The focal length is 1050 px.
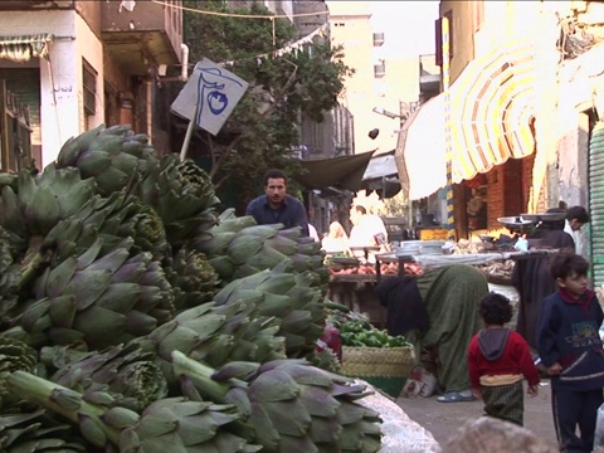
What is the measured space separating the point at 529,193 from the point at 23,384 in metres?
16.3

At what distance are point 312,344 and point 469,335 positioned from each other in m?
6.91

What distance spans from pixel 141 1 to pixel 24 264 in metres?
13.3

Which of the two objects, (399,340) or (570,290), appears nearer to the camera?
(570,290)

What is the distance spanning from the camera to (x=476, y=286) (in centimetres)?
918

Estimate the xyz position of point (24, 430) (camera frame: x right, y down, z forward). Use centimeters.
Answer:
(-44, 33, 168)

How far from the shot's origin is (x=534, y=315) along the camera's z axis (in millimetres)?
10038

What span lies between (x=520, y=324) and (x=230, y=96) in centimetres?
384

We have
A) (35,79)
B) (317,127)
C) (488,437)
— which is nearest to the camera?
(488,437)

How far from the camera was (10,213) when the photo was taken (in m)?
2.17

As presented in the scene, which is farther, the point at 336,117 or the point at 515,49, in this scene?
the point at 336,117

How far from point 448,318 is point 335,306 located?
6200mm

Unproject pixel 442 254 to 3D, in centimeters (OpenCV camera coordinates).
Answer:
(136, 27, 1020)

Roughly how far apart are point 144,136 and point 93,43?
11.9 m

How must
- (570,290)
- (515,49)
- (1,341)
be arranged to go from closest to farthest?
(1,341) < (570,290) < (515,49)

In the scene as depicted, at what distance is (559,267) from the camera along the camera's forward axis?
6.00 metres

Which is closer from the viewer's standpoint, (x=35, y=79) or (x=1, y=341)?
(x=1, y=341)

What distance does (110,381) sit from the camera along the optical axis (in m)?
1.77

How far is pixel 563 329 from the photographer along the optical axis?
5.99 metres

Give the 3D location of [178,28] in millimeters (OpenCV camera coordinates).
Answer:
(-2162, -3457, 18348)

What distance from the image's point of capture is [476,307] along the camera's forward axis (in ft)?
29.9

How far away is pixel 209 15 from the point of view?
2424cm

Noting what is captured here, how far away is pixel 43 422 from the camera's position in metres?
1.74
